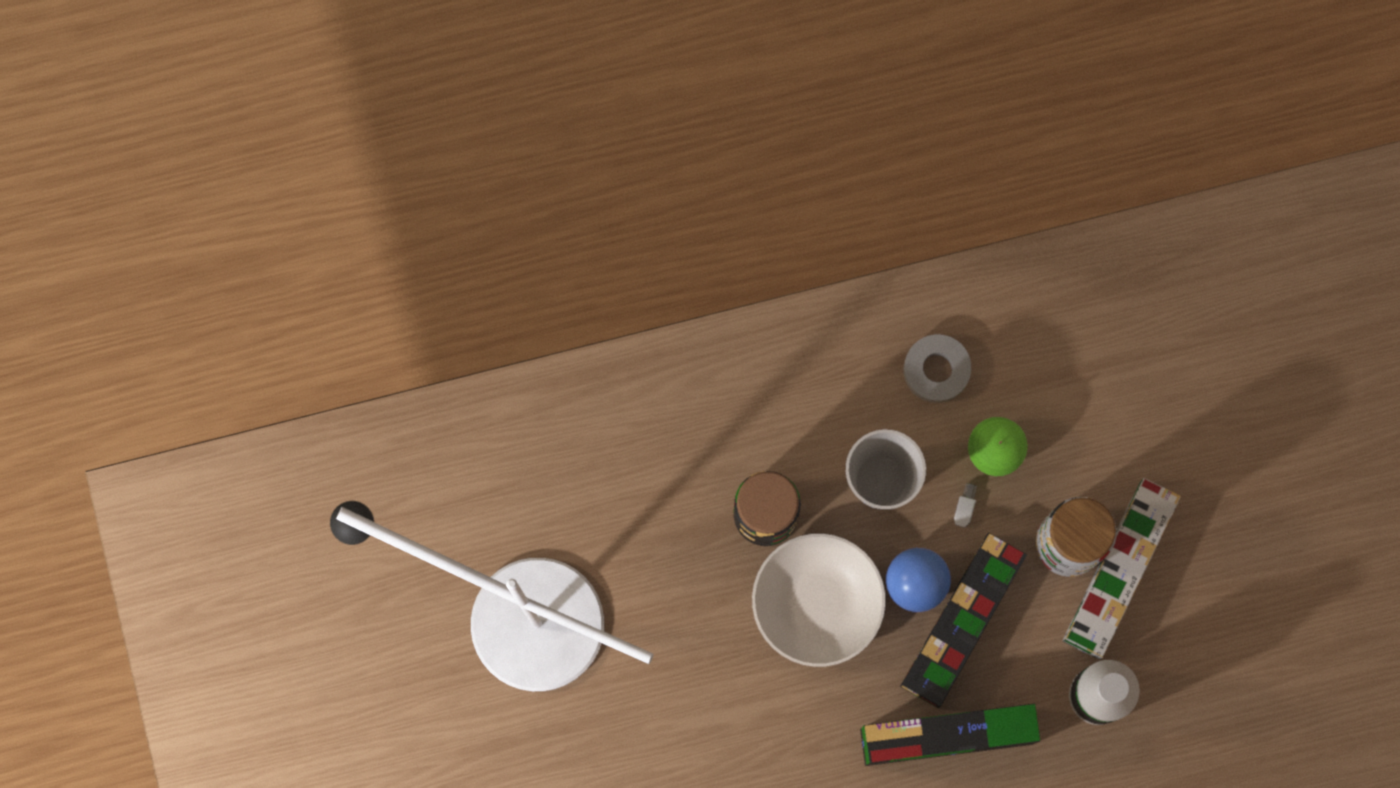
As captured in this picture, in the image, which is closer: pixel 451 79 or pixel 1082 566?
pixel 1082 566

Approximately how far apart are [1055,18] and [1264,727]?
3.903ft

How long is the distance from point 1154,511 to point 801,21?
1094 mm

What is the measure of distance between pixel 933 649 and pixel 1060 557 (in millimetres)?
174

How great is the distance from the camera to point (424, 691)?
142.18 inches

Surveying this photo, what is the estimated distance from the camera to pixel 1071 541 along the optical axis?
3.494 m

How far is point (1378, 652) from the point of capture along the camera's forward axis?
11.862ft

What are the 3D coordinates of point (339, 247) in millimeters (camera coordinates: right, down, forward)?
(-460, -187, 4405)

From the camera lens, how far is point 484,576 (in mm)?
3287

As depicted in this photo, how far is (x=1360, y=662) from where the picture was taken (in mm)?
3614

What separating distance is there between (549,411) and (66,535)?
3.154ft

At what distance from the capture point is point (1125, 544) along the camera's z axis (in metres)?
3.594

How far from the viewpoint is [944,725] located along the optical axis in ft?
11.538

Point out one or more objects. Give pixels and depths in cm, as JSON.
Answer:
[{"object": "box", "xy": [950, 734], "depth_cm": 351.5}]

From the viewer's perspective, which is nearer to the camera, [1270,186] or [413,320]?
[1270,186]

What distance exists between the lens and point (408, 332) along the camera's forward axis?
4389 millimetres

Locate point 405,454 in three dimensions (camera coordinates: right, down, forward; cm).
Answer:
(-31.1, 6.4, 364.7)

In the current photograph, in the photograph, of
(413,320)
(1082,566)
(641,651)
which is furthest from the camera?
(413,320)
